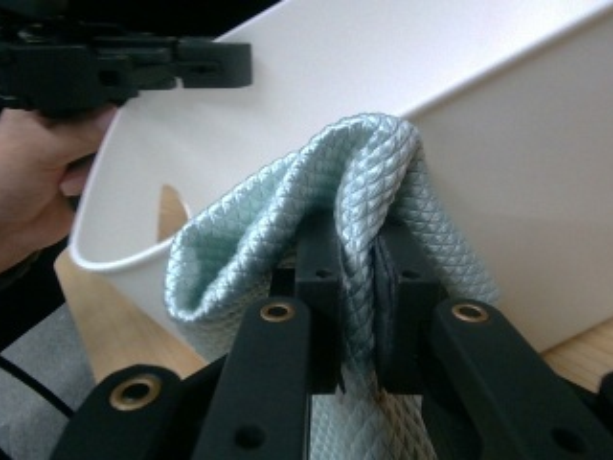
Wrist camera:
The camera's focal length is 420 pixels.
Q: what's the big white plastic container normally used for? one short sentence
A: It's normally used for holding or storing things.
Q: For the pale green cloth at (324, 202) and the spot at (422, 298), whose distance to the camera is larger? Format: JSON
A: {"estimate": "pale green cloth at (324, 202)"}
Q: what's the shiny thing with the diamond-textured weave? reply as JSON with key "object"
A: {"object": "cloth"}
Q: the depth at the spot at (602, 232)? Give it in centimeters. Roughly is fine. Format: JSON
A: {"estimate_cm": 15}
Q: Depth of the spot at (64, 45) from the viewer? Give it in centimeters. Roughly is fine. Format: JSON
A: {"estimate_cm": 20}
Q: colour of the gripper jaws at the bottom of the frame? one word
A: Black
